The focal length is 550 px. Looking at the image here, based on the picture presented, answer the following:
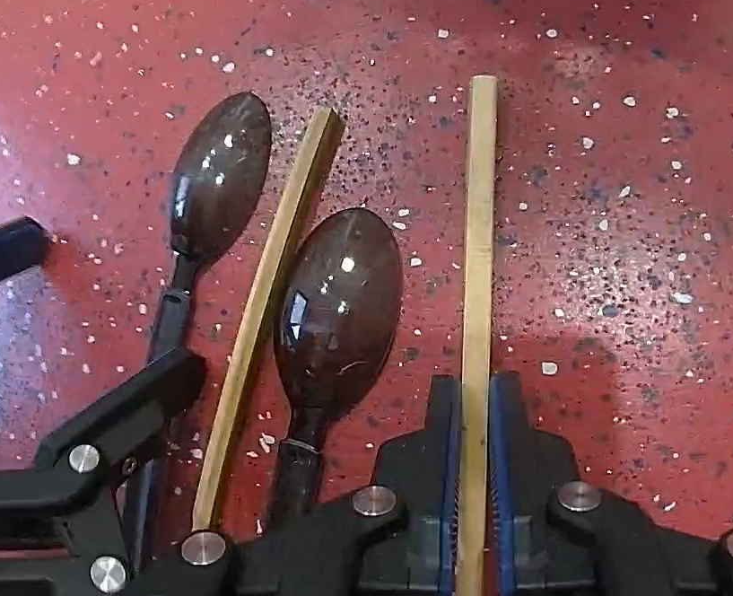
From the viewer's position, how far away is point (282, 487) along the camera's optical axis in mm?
139

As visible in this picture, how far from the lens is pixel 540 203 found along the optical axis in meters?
0.131

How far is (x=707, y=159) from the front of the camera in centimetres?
12.0

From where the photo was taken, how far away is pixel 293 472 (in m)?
0.138

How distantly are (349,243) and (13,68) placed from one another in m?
0.200

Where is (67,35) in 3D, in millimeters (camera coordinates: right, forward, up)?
(-136, 195, 107)

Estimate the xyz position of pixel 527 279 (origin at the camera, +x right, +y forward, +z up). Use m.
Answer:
(0.039, 0.130, 0.004)

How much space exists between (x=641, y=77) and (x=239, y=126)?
115 millimetres

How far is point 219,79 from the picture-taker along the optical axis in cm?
16.5

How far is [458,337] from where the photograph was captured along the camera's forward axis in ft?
0.437

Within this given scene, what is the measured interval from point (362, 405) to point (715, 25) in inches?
5.78

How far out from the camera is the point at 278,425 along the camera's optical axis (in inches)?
5.67

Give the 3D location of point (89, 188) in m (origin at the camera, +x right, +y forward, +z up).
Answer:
(-0.100, 0.175, 0.035)

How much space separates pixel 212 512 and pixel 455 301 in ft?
0.296

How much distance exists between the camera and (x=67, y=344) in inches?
6.67

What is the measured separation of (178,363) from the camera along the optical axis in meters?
0.141

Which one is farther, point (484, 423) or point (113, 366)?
point (113, 366)

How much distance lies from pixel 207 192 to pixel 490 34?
0.092m

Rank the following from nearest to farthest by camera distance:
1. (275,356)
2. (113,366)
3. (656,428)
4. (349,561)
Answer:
(349,561)
(656,428)
(275,356)
(113,366)

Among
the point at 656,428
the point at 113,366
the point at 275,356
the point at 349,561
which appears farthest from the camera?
the point at 113,366

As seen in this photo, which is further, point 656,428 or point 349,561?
point 656,428

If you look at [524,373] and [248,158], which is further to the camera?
[248,158]

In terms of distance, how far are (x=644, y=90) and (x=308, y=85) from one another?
9.6cm
